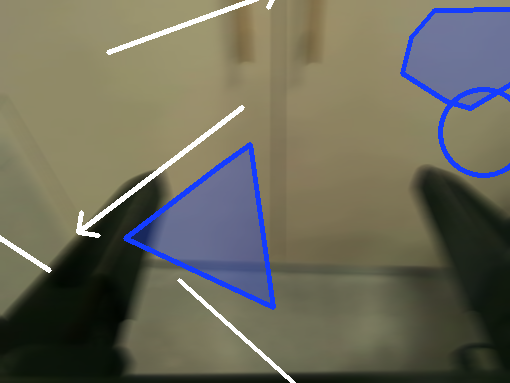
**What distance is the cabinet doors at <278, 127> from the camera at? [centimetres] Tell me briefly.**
Depth: 52.5 cm.

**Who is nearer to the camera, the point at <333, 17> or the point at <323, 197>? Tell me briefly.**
The point at <333, 17> is nearer.

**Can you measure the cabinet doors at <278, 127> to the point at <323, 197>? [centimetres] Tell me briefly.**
Roughly 16.9 cm.

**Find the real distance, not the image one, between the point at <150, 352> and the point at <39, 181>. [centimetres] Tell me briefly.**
About 42.8 cm, straight-line.

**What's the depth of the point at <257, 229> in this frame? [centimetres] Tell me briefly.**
The camera is 69.7 cm from the point at <257, 229>.

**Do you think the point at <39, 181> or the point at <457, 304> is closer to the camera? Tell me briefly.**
Closer: the point at <39, 181>

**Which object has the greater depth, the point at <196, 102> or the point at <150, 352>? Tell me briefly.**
The point at <150, 352> is further away.

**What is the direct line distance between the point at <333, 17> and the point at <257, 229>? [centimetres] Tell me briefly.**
Around 41.6 cm.

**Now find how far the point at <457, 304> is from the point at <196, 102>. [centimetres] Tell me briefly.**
Straight line: 75.8 cm.

